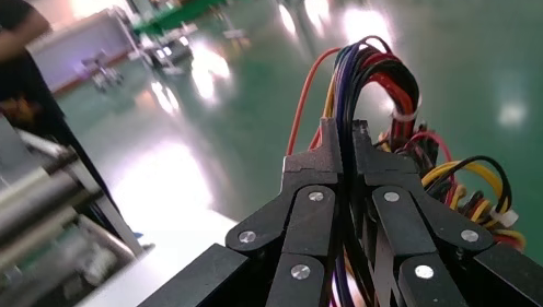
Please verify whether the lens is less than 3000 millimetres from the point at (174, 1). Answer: No.
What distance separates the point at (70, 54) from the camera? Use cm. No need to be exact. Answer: Approximately 605 centimetres.
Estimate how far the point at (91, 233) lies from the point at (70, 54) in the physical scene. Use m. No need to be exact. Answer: Approximately 4.85 metres.
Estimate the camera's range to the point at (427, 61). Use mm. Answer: Approximately 2698 millimetres.
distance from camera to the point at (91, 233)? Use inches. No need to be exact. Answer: Approximately 71 inches.
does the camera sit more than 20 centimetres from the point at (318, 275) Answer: No.
